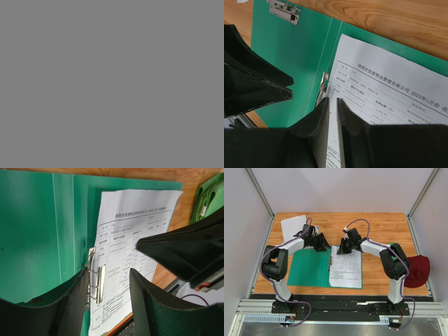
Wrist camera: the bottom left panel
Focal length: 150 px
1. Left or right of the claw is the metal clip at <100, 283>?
Confirmed: left.
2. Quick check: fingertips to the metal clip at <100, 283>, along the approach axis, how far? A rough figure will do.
0.04 metres along the approach axis.
